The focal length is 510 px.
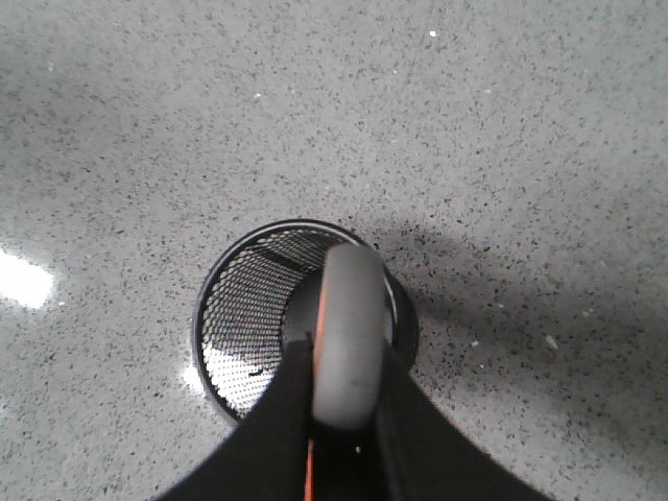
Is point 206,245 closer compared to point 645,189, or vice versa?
point 645,189

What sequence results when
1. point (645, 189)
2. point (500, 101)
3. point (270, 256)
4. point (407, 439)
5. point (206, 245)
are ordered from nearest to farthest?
point (407, 439) < point (270, 256) < point (645, 189) < point (500, 101) < point (206, 245)

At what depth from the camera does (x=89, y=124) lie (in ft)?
1.227

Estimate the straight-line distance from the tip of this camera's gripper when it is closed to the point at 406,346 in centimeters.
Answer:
14.7

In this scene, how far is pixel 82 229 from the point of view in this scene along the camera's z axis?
1.165ft

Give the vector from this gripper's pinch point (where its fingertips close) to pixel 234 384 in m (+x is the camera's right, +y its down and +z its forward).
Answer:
(-0.045, 0.031, 0.104)

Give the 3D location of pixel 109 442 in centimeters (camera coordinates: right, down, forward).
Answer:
(-14.0, 12.4, 31.6)

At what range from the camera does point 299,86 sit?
33.9cm

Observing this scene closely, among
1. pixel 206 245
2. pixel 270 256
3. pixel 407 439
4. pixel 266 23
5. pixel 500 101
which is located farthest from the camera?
pixel 266 23

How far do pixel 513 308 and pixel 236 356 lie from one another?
0.148 meters

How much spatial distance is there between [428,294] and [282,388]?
207 mm

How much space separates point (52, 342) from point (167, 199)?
0.396ft

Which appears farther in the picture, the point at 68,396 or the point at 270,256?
the point at 68,396

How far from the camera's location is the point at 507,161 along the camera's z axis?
0.294m

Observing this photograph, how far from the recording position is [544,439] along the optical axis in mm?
259

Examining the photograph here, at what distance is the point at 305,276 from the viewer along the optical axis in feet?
0.974

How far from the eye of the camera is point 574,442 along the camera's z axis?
0.838 ft

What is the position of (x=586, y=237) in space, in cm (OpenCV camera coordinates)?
(13.2, -0.1, 27.5)

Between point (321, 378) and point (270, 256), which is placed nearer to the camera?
point (321, 378)

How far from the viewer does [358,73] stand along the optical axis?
33.0cm

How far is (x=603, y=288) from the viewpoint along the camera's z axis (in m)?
0.267

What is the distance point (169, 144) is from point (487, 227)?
218 mm

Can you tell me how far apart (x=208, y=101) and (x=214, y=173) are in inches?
2.12

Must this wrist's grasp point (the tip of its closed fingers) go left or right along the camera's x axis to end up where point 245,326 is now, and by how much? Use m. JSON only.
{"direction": "left", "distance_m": 0.046}

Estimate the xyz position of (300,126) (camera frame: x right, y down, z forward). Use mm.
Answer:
(-25, -73, 332)

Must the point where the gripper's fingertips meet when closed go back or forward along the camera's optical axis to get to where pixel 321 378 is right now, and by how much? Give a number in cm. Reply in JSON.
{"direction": "back", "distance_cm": 3.6}
